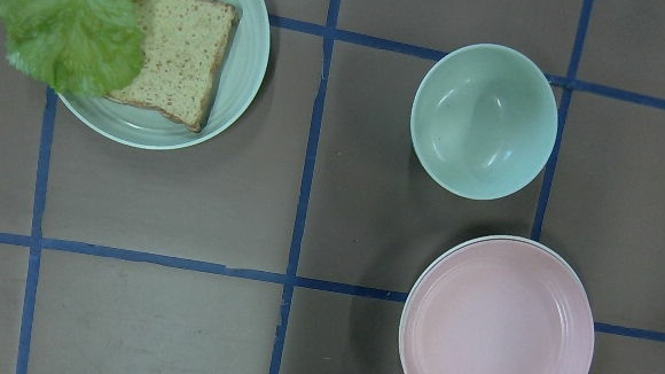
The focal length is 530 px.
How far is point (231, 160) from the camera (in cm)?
51.5
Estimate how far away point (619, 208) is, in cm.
55.8
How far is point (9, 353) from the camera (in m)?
0.516
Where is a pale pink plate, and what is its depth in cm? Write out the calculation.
Position in the image: (497, 334)
Endpoints: (399, 339), (593, 339)
Size in pixels = 593 − 399 = 194 px
True size ≈ 20.0 cm
Distance from the camera = focal length × true size ÷ size in pixels = 530 × 20.0 ÷ 194 = 54.6 cm
